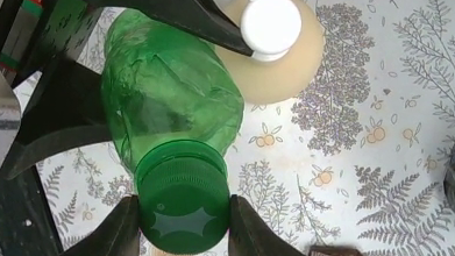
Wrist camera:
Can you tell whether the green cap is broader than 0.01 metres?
Yes.
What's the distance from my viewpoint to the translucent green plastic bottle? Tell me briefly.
Roughly 0.175 metres.
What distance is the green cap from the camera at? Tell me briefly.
Approximately 0.137 metres.
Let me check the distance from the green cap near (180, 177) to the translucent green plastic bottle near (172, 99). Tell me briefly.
Just about 0.047 metres.
